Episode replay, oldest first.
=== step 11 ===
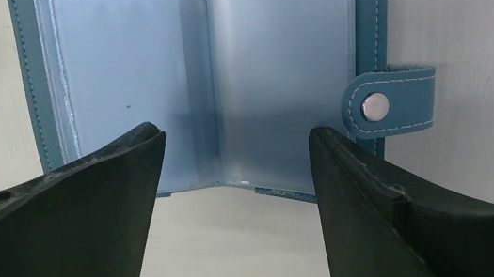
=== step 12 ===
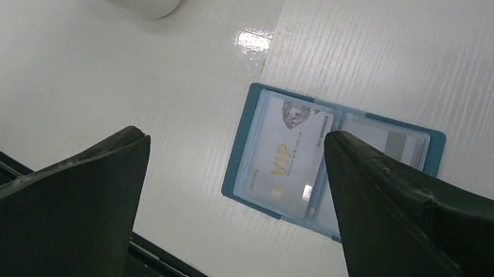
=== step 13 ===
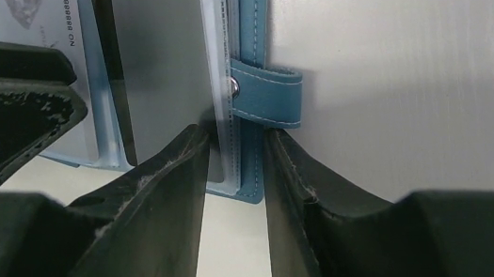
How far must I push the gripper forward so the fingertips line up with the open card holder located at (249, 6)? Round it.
0.03m

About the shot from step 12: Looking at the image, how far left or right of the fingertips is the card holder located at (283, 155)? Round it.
0.04m to the right

